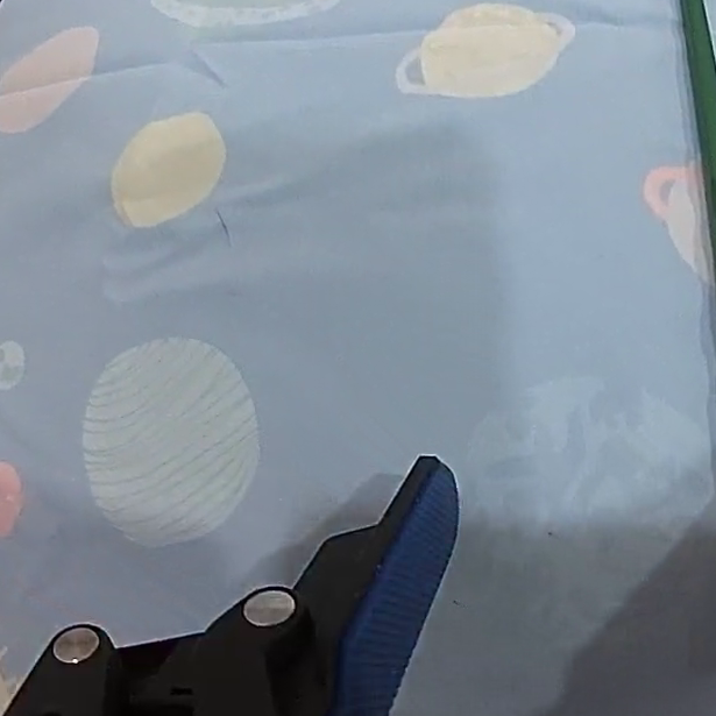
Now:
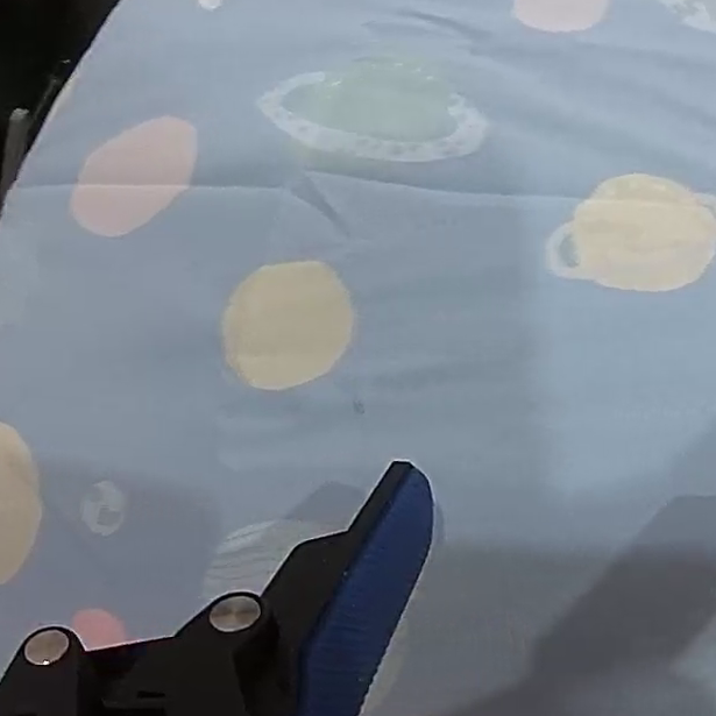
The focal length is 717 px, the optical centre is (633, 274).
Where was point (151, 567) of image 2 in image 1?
[44, 410]
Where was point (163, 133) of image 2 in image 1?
[69, 40]
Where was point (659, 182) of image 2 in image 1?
[503, 9]
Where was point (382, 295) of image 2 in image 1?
[250, 131]
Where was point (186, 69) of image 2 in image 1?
out of view
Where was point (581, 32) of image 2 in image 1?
out of view
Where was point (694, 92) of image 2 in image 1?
out of view
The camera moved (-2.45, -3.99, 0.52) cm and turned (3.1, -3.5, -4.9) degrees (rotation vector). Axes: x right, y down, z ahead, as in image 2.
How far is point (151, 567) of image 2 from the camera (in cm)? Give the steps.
Match in image 1: (44, 410)
Lens distortion: too large to triangulate
Depth by eye ≈ 12.8 cm
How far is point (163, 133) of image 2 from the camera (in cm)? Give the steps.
Match in image 1: (69, 40)
Lens distortion: too large to triangulate
Depth by eye ≈ 18.6 cm
